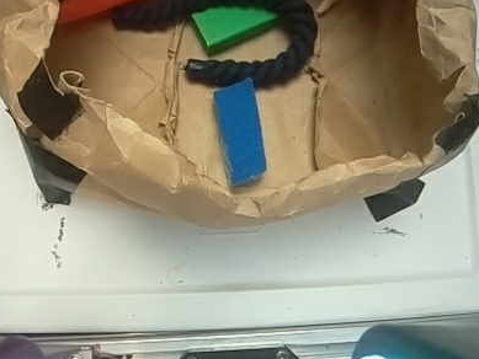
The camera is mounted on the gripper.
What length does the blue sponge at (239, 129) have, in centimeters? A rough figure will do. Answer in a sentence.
The longest measurement of the blue sponge at (239, 129) is around 7 centimeters.

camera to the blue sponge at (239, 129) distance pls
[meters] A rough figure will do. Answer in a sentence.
Seen from the camera, the blue sponge at (239, 129) lies at a depth of 0.28 meters.

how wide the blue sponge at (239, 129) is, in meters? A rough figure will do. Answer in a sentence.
To grasp the blue sponge at (239, 129), the gripper must open about 0.03 meters.

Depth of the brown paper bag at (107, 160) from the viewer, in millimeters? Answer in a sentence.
The brown paper bag at (107, 160) is at a depth of 180 millimeters.

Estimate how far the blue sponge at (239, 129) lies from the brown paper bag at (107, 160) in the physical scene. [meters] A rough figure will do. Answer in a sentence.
The actual distance between the brown paper bag at (107, 160) and the blue sponge at (239, 129) is close to 0.13 meters.

